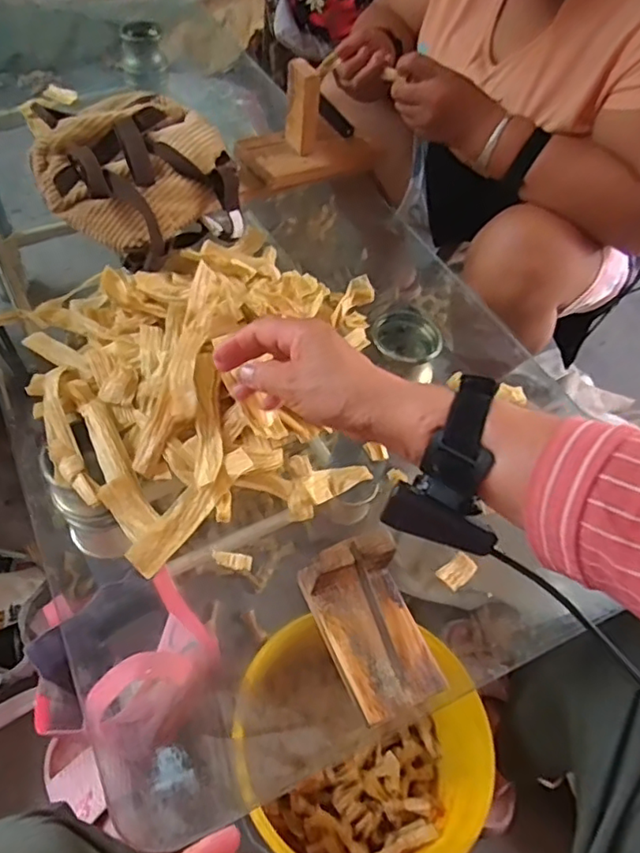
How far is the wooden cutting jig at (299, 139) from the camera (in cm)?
69.0
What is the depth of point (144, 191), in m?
0.591
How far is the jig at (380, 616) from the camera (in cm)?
39.4
